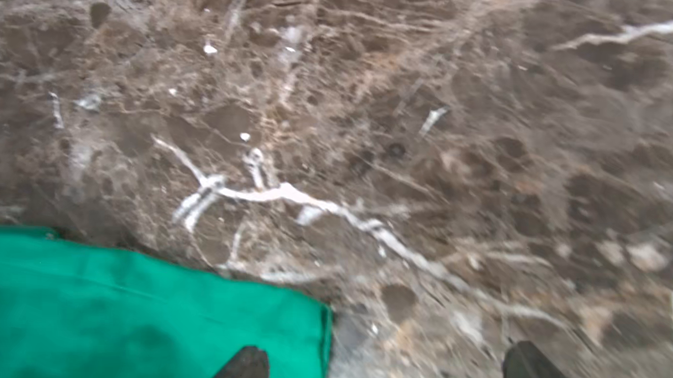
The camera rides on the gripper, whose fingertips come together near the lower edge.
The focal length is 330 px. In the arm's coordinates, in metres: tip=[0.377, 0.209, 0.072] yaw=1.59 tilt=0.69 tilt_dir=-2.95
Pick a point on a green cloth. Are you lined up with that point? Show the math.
Green cloth: at (71, 341)
Spot straight below the gripper: (405, 320)
Offset right in the picture ≈ -0.155 m
Offset up in the picture ≈ -0.010 m
Picture right, in the arm's axes = (cos(yaw), sin(yaw)) = (cos(1.59), sin(1.59)) = (-0.019, 1.000)
Picture up, in the arm's axes = (-sin(yaw), cos(yaw)) = (-1.000, -0.019)
Move = offset right × picture right + offset up × picture up = -0.155 × (-0.019, 1.000) + (-0.010) × (-1.000, -0.019) = (0.013, -0.155) m
Goal = tip + move = (0.377, 0.209) + (0.013, -0.155) = (0.390, 0.054) m
Distance to move = √(0.013² + (-0.155)²) = 0.156 m
Lined up (within 0.02 m)? 0.156 ≥ 0.02, so no
